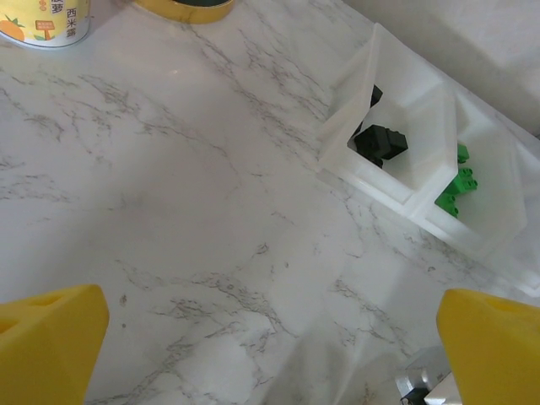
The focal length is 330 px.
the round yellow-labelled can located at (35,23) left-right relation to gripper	left
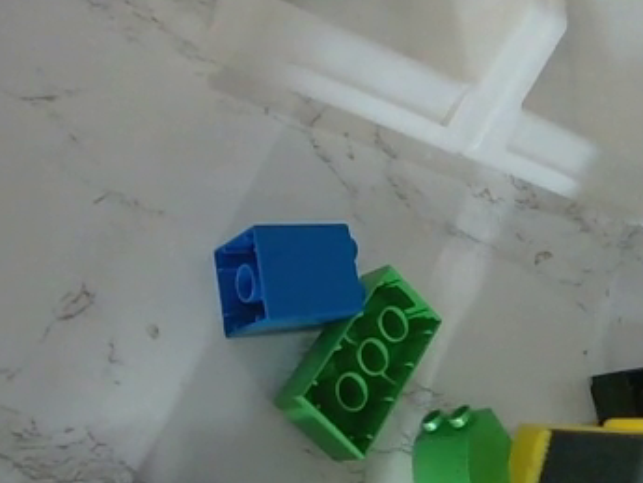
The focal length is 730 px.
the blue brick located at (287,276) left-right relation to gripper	left
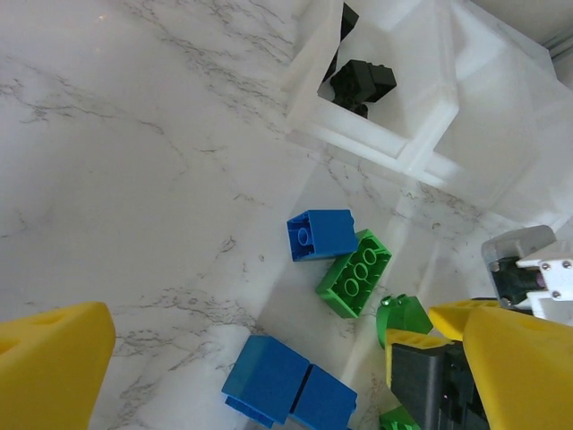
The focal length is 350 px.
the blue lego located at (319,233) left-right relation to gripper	right
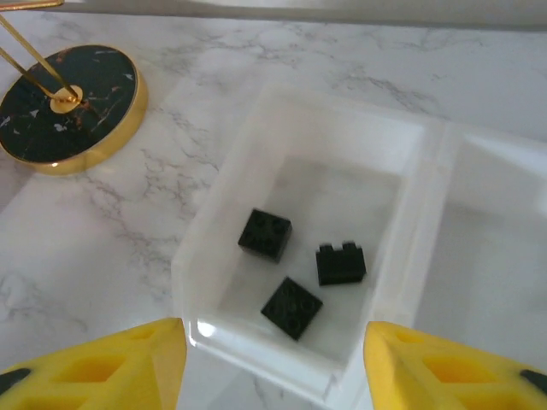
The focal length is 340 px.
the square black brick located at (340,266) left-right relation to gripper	right
